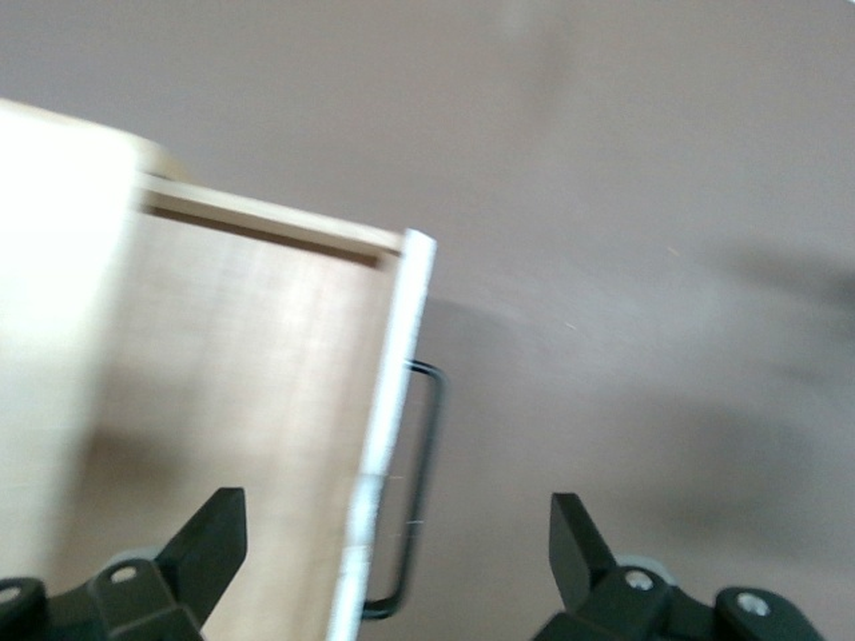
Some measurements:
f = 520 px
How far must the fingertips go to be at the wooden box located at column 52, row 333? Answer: 19.5 cm
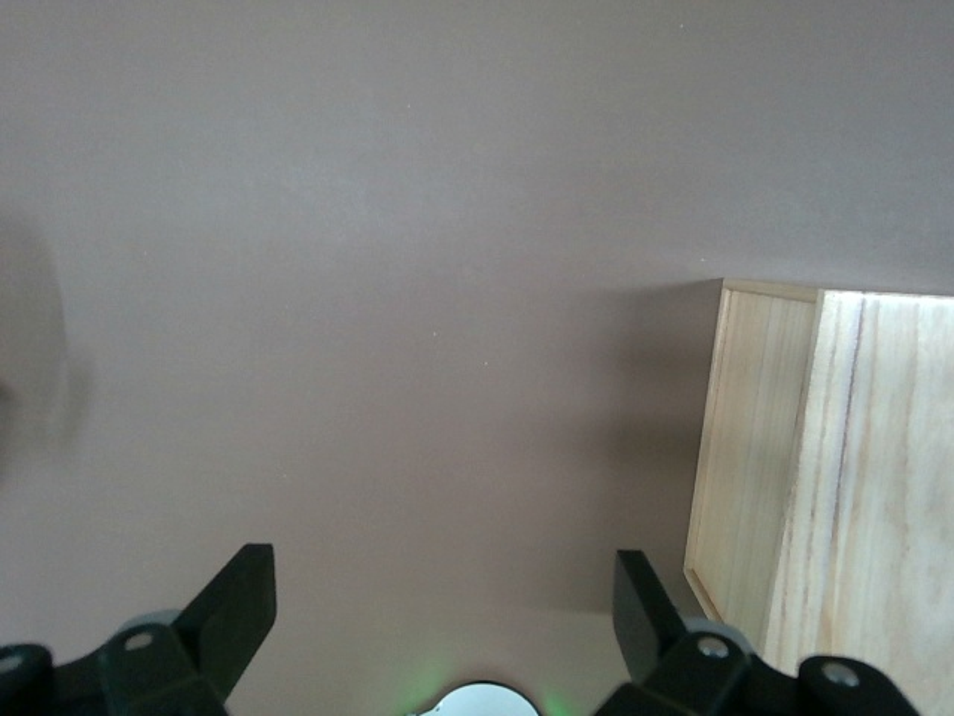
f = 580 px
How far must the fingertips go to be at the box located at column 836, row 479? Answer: 39.1 cm
